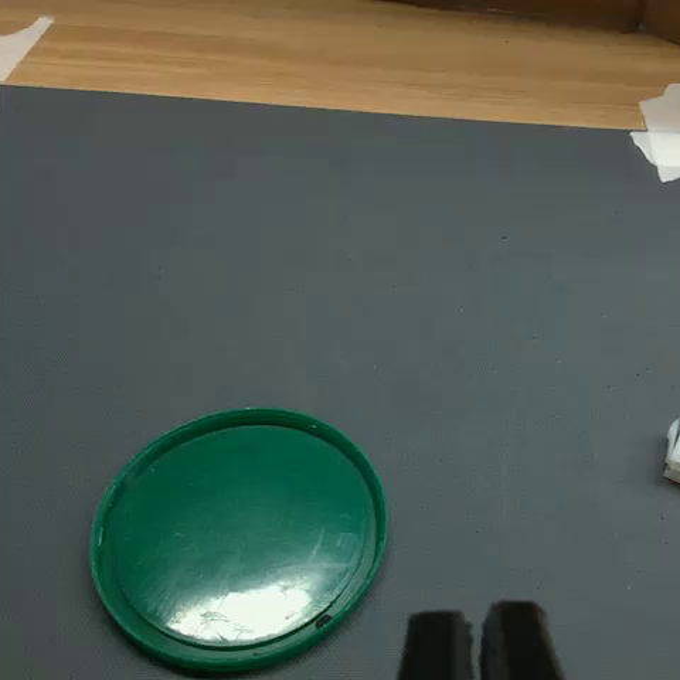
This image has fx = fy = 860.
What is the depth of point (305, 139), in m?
0.43
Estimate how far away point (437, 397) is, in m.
0.32
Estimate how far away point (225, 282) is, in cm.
35.1
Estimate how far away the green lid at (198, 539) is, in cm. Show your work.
Real size ≈ 8.7 cm
Edge pixels: (91, 539), (384, 539)
Size in the image = 384 − 91 = 293 px
Depth = focal length × real size ÷ size in the image = 860 × 8.7 ÷ 293 = 25.5 cm
